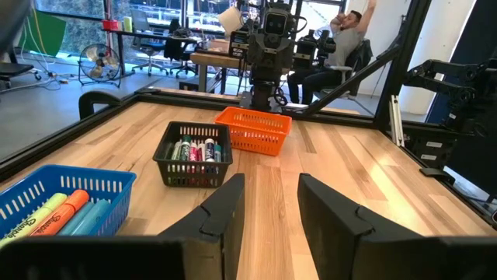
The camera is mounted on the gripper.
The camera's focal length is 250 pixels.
(1) Please estimate the fingertips' distance from the orange-capped marker at (52, 224).
(A) 255 mm
(B) 161 mm
Solution: A
(2) If the hand keeps moving straight where it points, how far until the fingertips are level with the black bin at (197, 174)?
(A) 449 mm
(B) 238 mm
Solution: B
(3) Measure the sideways offset of the black bin at (197, 174) from the jaws.
(A) 89 mm to the left
(B) 89 mm to the right
Solution: A
